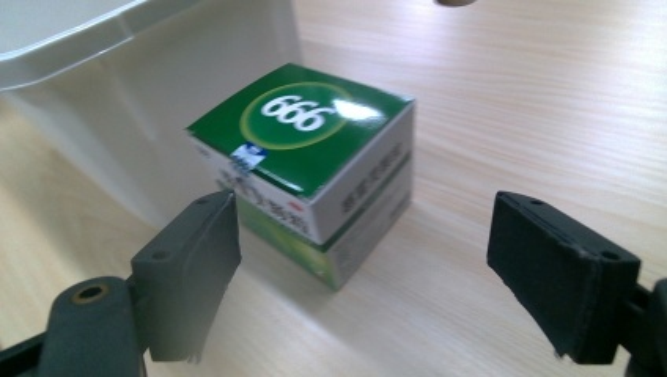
Pixel (x=18, y=165) lies at roughly 31.0 centimetres from the camera.
Pixel (x=261, y=204) is at a depth of 16.4 centimetres.
The real-world distance between the box at (x=310, y=165) and pixel (x=604, y=181) is approximately 18.0 centimetres.
Along the camera's viewing axis, the box at (x=310, y=165) is 13.7 centimetres out.
From the viewpoint of this photo, pixel (x=615, y=57) is 27.5 centimetres away.
